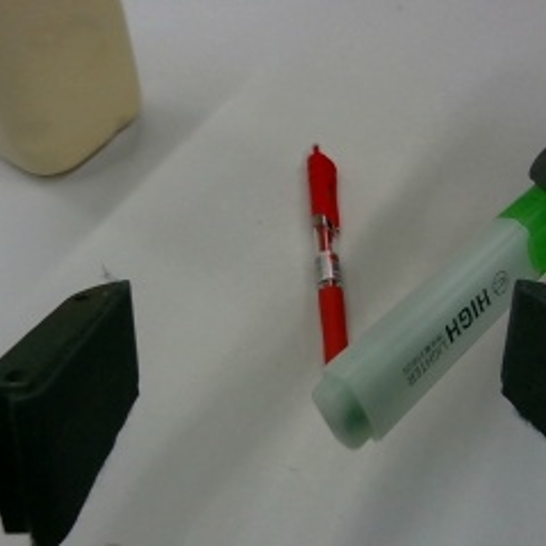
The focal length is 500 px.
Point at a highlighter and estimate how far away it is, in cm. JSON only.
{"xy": [394, 362], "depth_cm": 12.7}
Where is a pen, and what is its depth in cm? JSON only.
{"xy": [319, 164], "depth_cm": 27.1}
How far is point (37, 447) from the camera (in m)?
0.065
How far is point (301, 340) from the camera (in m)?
0.228
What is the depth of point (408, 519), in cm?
19.0
